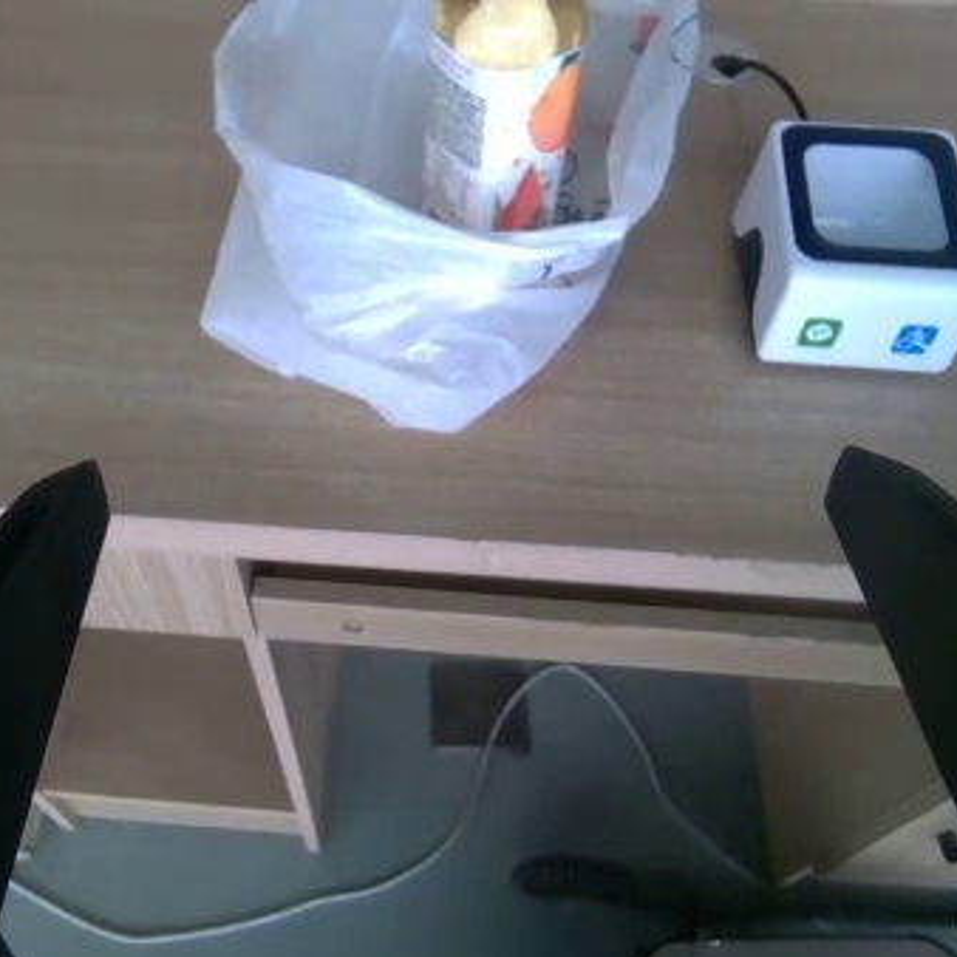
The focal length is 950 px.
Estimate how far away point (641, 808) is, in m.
1.013
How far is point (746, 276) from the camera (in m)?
0.464
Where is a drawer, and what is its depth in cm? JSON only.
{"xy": [165, 593], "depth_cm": 49.2}
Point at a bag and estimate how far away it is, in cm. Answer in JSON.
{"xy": [417, 312], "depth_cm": 37.6}
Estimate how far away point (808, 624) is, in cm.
47.1
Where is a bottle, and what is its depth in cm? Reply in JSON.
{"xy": [505, 41], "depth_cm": 38.0}
